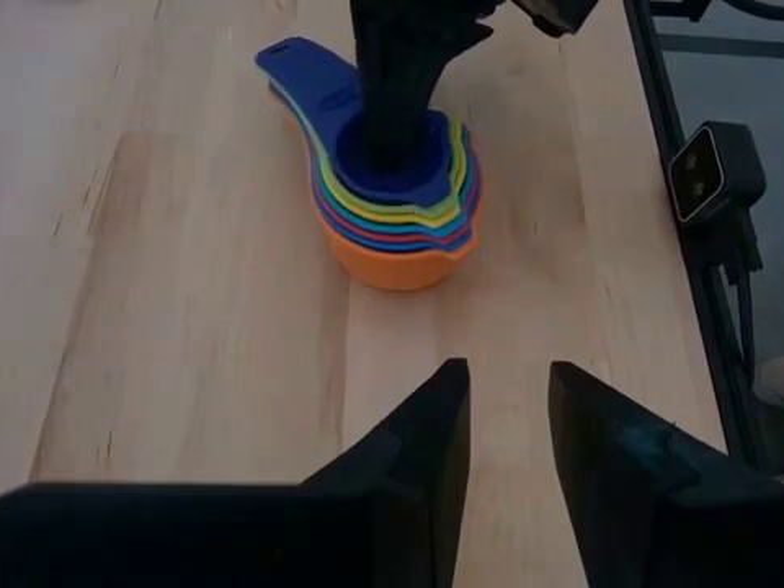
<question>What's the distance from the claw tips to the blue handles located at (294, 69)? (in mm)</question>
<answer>Roughly 223 millimetres.</answer>
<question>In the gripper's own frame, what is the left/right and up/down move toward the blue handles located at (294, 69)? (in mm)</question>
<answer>98 millimetres to the left; 74 millimetres up.</answer>
